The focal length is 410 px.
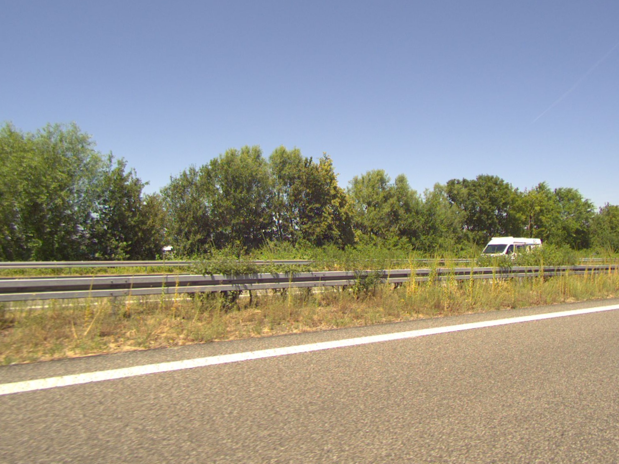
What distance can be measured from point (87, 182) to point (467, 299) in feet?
80.5

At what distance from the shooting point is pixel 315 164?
3640cm

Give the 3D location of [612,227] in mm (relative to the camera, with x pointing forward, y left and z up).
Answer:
(67996, -48580, 700)

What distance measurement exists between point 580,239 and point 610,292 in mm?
59005

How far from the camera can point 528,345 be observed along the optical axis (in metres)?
5.98

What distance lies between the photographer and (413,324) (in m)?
7.16

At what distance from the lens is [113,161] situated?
26416mm

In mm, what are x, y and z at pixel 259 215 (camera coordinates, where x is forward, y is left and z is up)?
(36648, 4513, 1433)

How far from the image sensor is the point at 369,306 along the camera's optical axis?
319 inches

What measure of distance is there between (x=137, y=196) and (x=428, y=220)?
26462mm

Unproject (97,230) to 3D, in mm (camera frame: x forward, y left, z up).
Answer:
(24709, 12984, 101)

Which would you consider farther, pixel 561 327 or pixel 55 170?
pixel 55 170

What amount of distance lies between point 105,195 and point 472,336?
25.0 metres

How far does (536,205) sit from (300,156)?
35.2 metres

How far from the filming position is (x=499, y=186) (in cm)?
5115

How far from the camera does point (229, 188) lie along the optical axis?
2959cm

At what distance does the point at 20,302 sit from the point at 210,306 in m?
2.94

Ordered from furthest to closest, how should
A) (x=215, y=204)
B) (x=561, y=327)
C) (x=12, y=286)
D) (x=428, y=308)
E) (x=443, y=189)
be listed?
(x=443, y=189) → (x=215, y=204) → (x=428, y=308) → (x=561, y=327) → (x=12, y=286)

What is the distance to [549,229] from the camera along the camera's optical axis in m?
55.5

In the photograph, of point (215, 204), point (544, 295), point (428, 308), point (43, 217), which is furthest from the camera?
point (215, 204)

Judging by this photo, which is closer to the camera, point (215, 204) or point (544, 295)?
point (544, 295)

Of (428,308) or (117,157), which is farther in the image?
(117,157)

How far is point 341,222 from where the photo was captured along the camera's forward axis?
3905 centimetres
